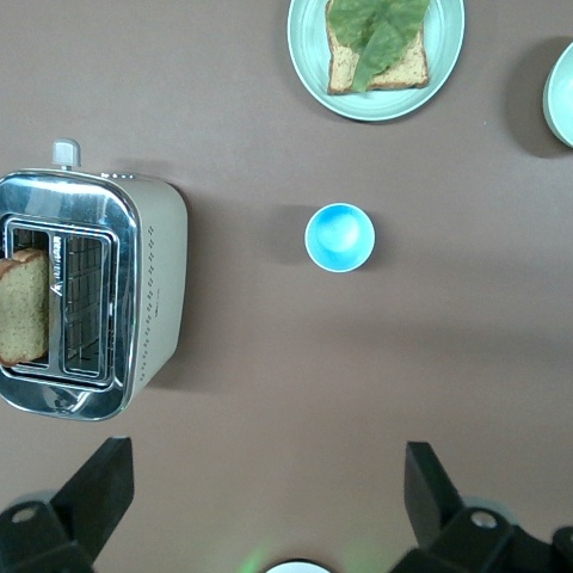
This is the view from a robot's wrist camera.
If a sheet were pulled sideways across the picture so it covered the blue cup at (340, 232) before the toaster, which side would it come from, right or left?
a: right
b: left
a
Going left to right through the image, is the toaster the first of the blue cup and the toaster you would count?
a: yes
b: no
a
